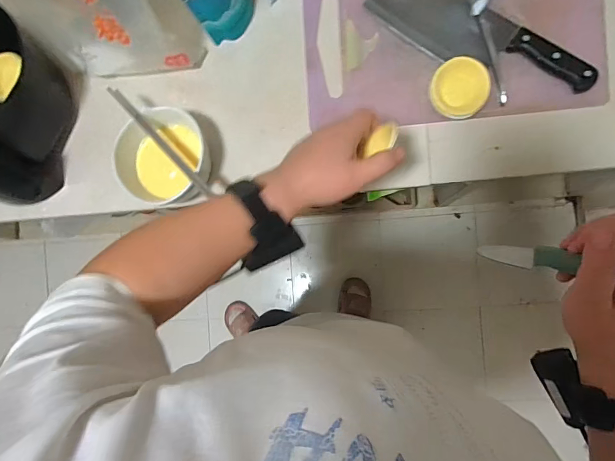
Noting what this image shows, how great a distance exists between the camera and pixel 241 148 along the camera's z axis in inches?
21.44

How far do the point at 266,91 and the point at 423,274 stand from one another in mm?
900

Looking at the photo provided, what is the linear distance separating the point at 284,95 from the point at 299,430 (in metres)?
0.46

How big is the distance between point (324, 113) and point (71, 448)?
1.546 ft

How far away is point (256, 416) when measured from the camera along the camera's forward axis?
194mm

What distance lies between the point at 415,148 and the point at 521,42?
0.17 metres

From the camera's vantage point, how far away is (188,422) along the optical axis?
0.597 ft

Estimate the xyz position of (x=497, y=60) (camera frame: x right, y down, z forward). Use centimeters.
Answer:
(23.7, -21.0, 50.5)

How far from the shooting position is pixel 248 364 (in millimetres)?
223

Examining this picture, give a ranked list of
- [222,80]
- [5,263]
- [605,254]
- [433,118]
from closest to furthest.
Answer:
[605,254] < [433,118] < [222,80] < [5,263]

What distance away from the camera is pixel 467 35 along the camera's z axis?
0.51 metres

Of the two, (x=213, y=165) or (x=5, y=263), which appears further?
(x=5, y=263)

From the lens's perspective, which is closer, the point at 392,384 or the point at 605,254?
the point at 392,384

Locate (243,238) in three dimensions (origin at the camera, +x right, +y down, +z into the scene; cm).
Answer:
(-5.8, 0.9, 34.9)

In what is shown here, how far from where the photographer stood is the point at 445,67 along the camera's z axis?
1.601ft

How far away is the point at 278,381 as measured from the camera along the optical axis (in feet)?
0.70

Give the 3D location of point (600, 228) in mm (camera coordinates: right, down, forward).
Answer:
(211, 0, 279)

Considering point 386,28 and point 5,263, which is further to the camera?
point 5,263

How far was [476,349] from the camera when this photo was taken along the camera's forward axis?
1.23m

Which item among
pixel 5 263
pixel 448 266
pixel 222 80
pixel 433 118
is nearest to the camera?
pixel 433 118

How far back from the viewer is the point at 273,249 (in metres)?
0.40

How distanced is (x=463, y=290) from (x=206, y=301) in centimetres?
86.5

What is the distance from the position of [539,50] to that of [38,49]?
2.064 ft
